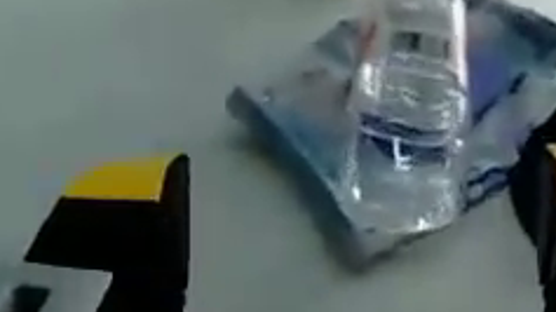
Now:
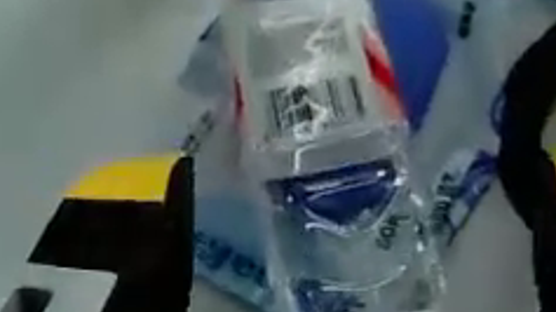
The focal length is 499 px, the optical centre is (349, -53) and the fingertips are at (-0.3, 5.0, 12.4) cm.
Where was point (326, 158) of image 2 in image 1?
[407, 116]
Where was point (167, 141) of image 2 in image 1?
[269, 83]
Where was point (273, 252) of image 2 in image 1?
[352, 166]
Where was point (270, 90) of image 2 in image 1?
[385, 60]
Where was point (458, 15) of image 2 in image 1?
[513, 77]
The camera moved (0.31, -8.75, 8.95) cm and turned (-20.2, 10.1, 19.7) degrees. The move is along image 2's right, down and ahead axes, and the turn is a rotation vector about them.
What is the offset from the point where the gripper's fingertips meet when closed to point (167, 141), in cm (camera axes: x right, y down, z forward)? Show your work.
Match in image 1: (269, 83)
Lens distortion: too large to triangulate
Depth by eye ≈ 18.8 cm
Right of the camera ≈ -7.6 cm
Down from the camera ≈ 8.1 cm
From the fingertips = (right, down, depth) − fingertips = (-7.6, 8.1, 18.8) − (-0.3, 5.0, 12.4) = (-7.3, 3.1, 6.4) cm
If I closed now, would that point be between the fingertips? no
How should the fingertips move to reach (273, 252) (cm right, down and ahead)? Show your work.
Match in image 1: (352, 166)
Lens distortion: too large to triangulate
Depth by eye ≈ 13.2 cm
Right of the camera ≈ -2.3 cm
Down from the camera ≈ 9.4 cm
From the fingertips = (right, down, depth) − fingertips = (-2.3, 9.4, 13.2) − (-0.3, 5.0, 12.4) = (-2.0, 4.4, 0.8) cm
If I closed now, would that point be between the fingertips? no
